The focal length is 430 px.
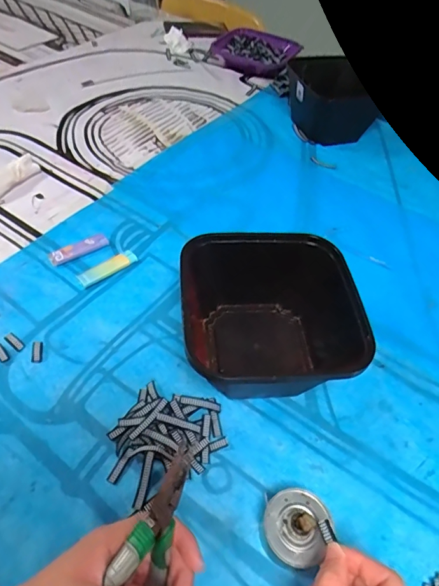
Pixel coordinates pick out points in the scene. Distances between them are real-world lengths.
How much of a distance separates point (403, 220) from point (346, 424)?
386 millimetres

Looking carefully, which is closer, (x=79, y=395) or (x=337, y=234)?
(x=79, y=395)

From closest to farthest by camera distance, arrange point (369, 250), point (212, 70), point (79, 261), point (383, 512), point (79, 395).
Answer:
point (383, 512)
point (79, 395)
point (79, 261)
point (369, 250)
point (212, 70)

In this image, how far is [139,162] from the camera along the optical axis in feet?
2.460

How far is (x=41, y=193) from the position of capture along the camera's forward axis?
664 millimetres

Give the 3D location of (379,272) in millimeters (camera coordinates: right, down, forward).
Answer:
(227, -29, 603)

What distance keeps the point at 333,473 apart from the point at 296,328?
0.169 meters

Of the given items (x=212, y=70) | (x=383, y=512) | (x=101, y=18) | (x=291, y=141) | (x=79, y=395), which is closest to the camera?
(x=383, y=512)

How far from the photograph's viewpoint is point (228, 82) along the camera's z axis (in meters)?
0.958

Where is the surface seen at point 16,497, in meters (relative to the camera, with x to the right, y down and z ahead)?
(-0.184, 0.186, 0.387)

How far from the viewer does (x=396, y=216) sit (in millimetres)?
698

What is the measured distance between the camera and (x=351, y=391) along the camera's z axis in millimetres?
489

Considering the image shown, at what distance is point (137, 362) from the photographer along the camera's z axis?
48.7 cm

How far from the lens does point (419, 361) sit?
51.5 cm

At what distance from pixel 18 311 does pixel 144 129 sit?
457mm

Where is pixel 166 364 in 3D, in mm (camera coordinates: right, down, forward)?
(-61, 82, 490)

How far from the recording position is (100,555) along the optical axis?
0.946 ft

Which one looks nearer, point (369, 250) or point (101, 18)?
point (369, 250)

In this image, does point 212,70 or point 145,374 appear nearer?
point 145,374

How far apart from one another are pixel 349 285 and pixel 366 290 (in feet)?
0.436

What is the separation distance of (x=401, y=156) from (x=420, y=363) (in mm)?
483

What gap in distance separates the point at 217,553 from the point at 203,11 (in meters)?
1.352

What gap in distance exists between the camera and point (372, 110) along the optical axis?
31.68 inches
